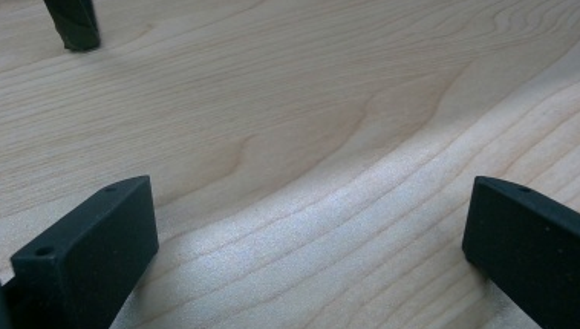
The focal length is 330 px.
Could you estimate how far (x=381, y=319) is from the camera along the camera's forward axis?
0.079 meters

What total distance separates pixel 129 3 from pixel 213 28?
0.054 meters

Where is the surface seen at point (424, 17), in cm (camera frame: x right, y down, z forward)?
(6.7, -7.3, 16.6)

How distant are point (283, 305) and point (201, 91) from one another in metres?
0.086

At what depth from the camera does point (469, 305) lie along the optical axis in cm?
8.2

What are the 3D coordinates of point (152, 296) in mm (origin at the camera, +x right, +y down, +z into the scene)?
(-34, 33, 81)

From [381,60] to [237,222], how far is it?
9.5cm

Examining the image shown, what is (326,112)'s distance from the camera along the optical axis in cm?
12.3

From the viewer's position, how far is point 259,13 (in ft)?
0.546

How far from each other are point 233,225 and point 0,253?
6.3 centimetres

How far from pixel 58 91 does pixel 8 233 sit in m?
0.062

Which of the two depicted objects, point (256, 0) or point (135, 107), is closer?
point (135, 107)

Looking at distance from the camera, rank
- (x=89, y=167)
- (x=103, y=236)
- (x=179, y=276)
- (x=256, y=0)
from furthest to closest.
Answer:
(x=256, y=0) → (x=89, y=167) → (x=179, y=276) → (x=103, y=236)

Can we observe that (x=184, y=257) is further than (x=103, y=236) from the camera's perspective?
Yes

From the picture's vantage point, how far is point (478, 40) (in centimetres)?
15.5

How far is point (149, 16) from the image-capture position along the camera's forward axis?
0.164 metres

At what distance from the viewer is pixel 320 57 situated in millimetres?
144

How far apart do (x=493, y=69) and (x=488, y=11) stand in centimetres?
5.1

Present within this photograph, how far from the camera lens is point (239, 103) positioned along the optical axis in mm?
125

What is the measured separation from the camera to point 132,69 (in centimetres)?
13.6

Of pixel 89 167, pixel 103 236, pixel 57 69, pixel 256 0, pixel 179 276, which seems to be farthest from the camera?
pixel 256 0

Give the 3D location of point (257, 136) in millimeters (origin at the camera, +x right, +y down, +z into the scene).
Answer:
(-11, -9, 115)

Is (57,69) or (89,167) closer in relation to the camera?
(89,167)
